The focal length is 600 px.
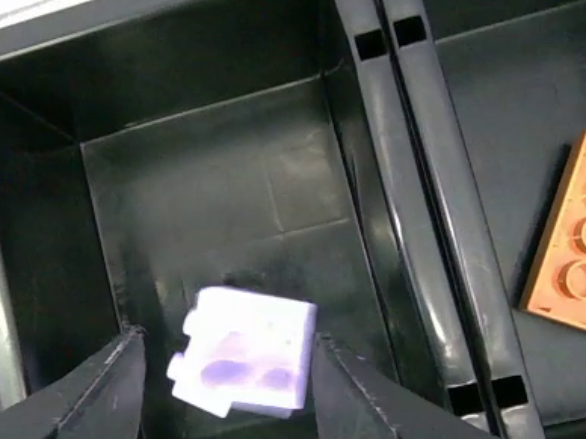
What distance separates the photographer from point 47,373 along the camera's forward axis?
15.7 centimetres

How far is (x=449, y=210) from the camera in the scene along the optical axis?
144 mm

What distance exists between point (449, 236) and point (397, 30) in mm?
52

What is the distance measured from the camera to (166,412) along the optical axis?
21.7cm

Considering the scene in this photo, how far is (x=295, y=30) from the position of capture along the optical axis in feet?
0.615

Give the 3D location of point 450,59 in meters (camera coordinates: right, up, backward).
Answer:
(0.056, 0.058, -0.228)

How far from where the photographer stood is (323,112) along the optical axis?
0.228 m

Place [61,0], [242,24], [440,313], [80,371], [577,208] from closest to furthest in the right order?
1. [80,371]
2. [440,313]
3. [242,24]
4. [577,208]
5. [61,0]

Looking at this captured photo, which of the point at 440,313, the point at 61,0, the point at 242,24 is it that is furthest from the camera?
the point at 61,0

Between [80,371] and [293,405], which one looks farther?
[293,405]

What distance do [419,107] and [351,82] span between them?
0.022m

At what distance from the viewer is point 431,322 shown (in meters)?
0.142

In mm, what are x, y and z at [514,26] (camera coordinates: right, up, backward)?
(78, 69, -228)

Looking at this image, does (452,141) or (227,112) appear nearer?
(452,141)

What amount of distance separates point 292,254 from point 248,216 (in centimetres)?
2.2

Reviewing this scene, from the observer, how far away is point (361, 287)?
0.219 meters

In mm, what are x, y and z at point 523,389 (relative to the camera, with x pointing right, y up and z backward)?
(52, -39, -139)

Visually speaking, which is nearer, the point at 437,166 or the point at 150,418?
the point at 437,166

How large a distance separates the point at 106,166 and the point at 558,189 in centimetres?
16.6

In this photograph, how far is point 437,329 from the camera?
14.2 centimetres

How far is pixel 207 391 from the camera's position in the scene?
0.601 ft

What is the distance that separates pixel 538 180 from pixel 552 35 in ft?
0.172
